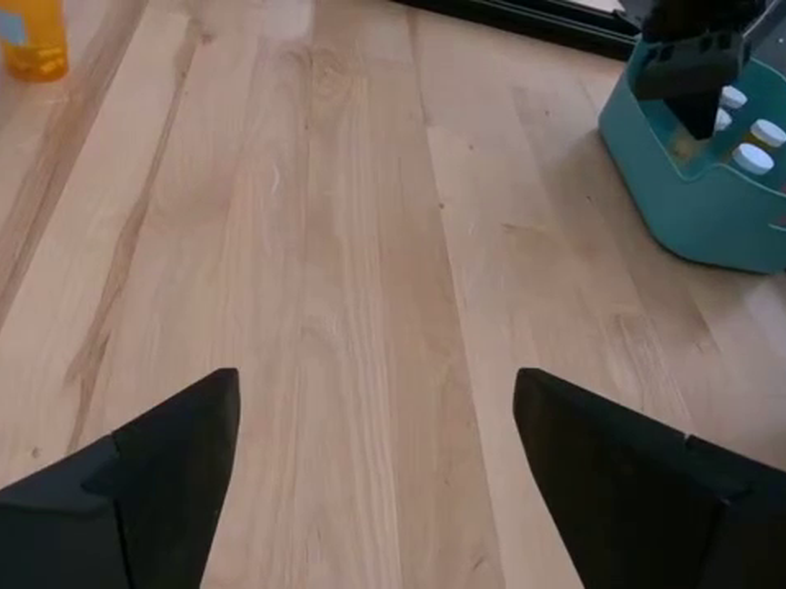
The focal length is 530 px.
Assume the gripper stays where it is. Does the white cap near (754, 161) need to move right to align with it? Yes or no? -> No.
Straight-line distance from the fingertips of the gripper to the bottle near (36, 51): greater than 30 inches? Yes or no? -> No.
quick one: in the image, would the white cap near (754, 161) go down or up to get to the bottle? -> Up.
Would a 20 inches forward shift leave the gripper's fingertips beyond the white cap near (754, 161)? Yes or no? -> Yes.
